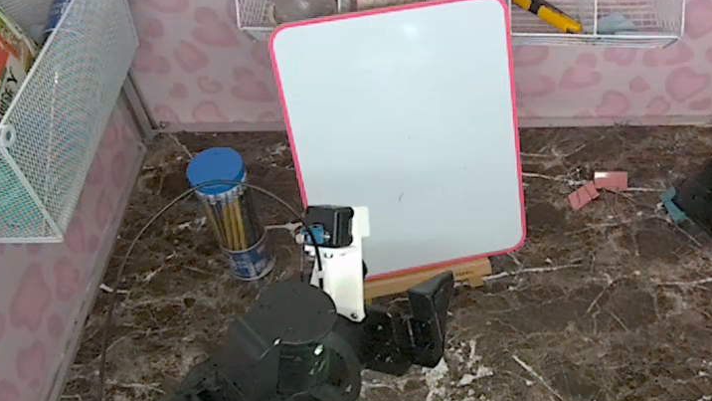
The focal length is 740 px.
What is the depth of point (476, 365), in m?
0.96
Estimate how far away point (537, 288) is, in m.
1.03
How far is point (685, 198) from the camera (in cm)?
82.2
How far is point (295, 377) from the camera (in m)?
0.49
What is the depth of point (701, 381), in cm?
94.1
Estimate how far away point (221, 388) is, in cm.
51.3
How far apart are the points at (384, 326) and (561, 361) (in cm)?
43.4
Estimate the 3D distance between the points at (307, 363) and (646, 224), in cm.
72.2
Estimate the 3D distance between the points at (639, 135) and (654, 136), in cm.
2.4
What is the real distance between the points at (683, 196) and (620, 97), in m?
0.45
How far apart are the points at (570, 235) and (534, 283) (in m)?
0.10
